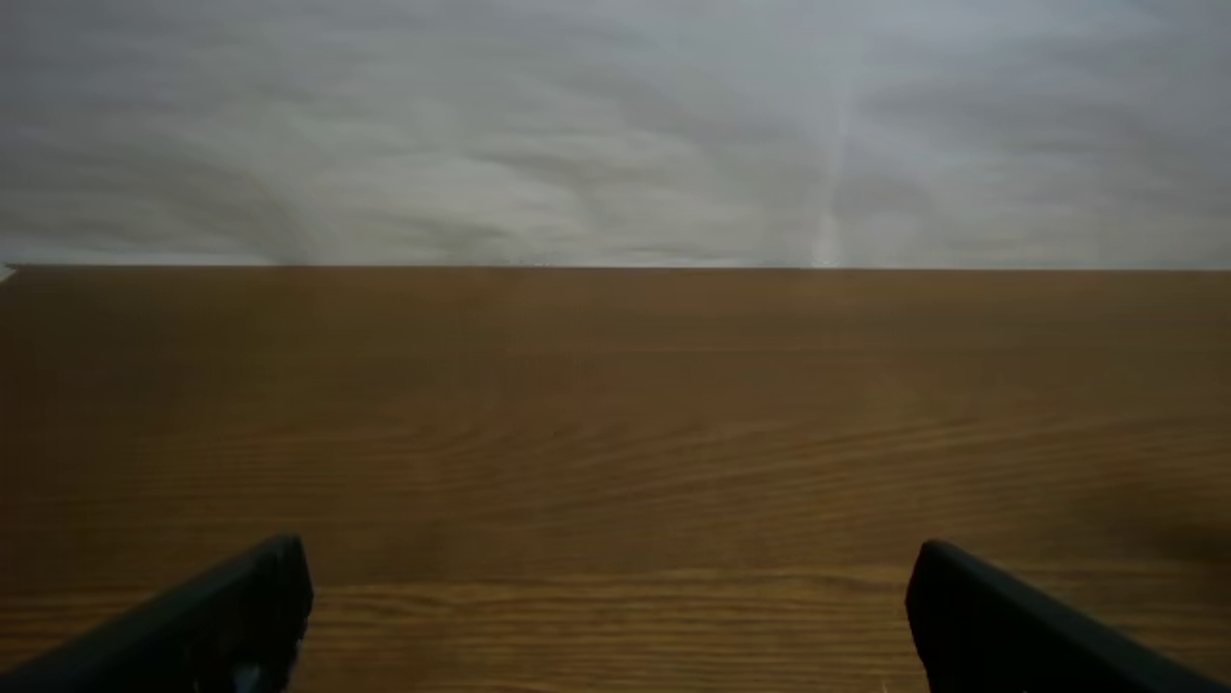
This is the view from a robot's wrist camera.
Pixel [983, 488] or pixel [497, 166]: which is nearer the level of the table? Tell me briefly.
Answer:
The one that's lower is pixel [983, 488].
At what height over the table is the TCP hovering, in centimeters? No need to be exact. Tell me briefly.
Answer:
The fingertips are 17 cm off the table.
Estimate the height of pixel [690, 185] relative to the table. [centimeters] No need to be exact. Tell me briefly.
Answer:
Relative to the table, the height of pixel [690, 185] is 9 cm.
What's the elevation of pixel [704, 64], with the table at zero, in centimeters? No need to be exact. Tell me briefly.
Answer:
Relative to the table, the height of pixel [704, 64] is 19 cm.
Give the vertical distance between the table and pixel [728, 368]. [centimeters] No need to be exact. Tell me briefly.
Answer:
Pixel [728, 368] is 0 cm above the table.
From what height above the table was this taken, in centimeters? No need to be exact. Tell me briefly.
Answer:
The camera is 25 cm above the table.
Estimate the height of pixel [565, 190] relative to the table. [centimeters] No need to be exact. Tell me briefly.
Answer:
Relative to the table, the height of pixel [565, 190] is 8 cm.
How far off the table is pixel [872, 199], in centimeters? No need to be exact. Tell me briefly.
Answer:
Measured up from the table, pixel [872, 199] is at 7 cm.
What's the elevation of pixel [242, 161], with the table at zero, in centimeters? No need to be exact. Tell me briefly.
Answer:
Pixel [242, 161] is 11 cm above the table.
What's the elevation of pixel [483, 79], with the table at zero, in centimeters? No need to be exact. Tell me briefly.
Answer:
Measured up from the table, pixel [483, 79] is at 18 cm.
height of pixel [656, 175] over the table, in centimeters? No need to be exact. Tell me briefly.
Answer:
Relative to the table, the height of pixel [656, 175] is 9 cm.
